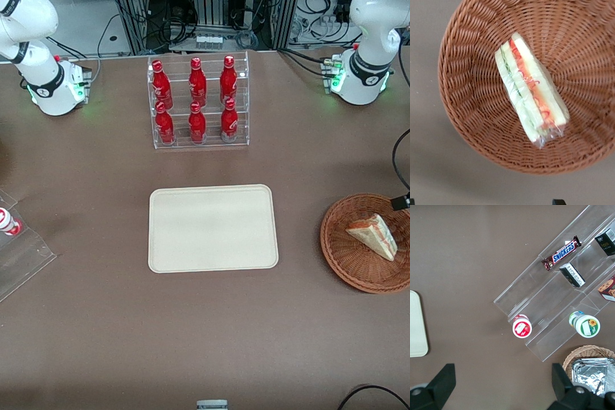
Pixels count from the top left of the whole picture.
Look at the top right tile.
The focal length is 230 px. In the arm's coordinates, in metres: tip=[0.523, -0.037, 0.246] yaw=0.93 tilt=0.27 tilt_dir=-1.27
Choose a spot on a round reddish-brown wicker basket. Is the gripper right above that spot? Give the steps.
Round reddish-brown wicker basket: at (484, 131)
Where the gripper would land: (518, 104)
Error right in the image ≈ -0.054 m
Error up in the image ≈ -0.041 m
Image right, in the arm's axes = (cos(yaw), sin(yaw)) = (cos(0.93), sin(0.93)) = (0.598, 0.802)
Image up, in the arm's axes = (-sin(yaw), cos(yaw)) = (-0.802, 0.598)
Move = error right × image right + error up × image up = -0.054 × (0.598, 0.802) + (-0.041) × (-0.802, 0.598) = (0.001, -0.068) m
Target = tip + move = (0.523, -0.037) + (0.001, -0.068) = (0.524, -0.105) m
Length of the move = √(0.001² + (-0.068)²) = 0.068 m
Lined up (within 0.02 m)? 0.068 ≥ 0.02, so no
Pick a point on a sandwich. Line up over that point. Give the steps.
Sandwich: at (530, 89)
Where the gripper would land: (518, 104)
Error right in the image ≈ 0.023 m
Error up in the image ≈ 0.047 m
Image right, in the arm's axes = (cos(yaw), sin(yaw)) = (cos(0.93), sin(0.93)) = (0.598, 0.802)
Image up, in the arm's axes = (-sin(yaw), cos(yaw)) = (-0.802, 0.598)
Move = error right × image right + error up × image up = 0.023 × (0.598, 0.802) + 0.047 × (-0.802, 0.598) = (-0.024, 0.047) m
Target = tip + move = (0.523, -0.037) + (-0.024, 0.047) = (0.499, 0.010) m
Length of the move = √((-0.024)² + 0.047²) = 0.053 m
Lined up already (within 0.02 m)? 0.053 ≥ 0.02, so no
